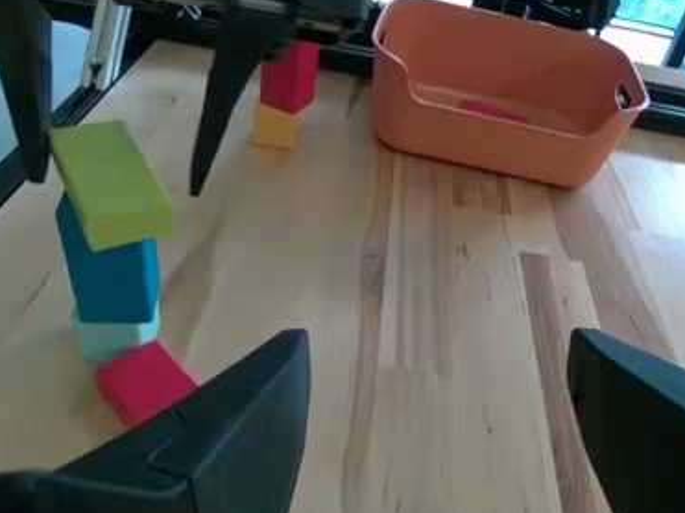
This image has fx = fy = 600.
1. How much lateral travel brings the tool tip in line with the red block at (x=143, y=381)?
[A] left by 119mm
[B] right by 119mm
A
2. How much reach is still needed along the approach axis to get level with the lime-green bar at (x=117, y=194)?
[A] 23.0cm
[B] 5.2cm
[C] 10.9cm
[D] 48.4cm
C
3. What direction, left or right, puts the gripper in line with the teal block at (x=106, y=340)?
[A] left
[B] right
A
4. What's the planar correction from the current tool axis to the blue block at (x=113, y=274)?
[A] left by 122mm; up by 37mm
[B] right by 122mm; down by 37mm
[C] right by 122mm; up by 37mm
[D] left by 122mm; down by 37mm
D
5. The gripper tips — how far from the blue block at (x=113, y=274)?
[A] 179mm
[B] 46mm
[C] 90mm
A
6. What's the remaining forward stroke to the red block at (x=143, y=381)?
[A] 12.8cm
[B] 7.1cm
A
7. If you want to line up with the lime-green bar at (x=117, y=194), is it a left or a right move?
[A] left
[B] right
A
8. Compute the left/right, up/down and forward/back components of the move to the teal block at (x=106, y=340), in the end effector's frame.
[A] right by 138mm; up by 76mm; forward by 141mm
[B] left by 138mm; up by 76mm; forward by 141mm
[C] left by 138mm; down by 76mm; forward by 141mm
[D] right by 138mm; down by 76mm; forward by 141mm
C
